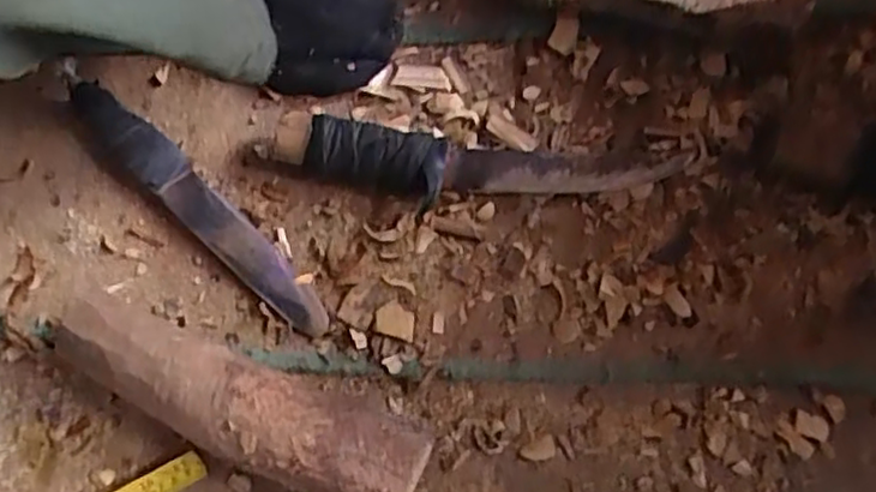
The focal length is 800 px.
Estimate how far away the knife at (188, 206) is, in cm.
58.0
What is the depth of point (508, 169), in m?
0.565
